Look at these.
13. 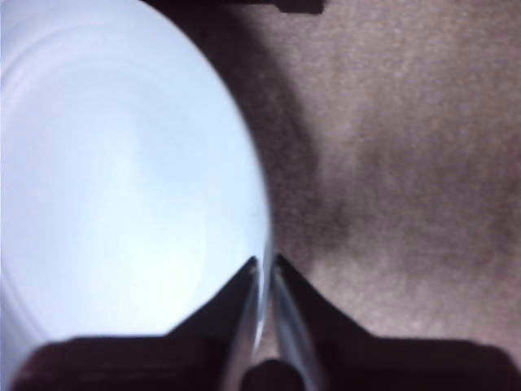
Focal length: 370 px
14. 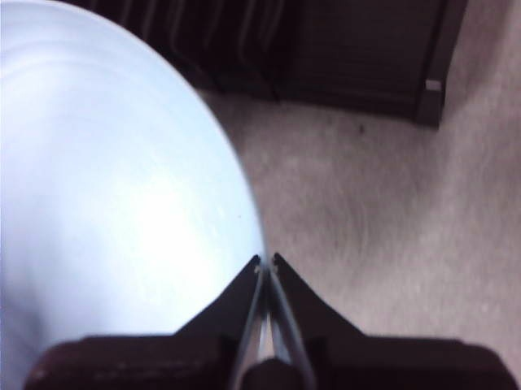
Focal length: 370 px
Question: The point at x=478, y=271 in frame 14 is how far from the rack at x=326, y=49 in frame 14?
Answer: roughly 182 millimeters

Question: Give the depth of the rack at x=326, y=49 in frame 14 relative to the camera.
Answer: roughly 270 millimeters

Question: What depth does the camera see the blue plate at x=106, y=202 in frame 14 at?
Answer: roughly 172 millimeters

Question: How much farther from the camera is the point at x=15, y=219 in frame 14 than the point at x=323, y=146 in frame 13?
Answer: 43 millimeters

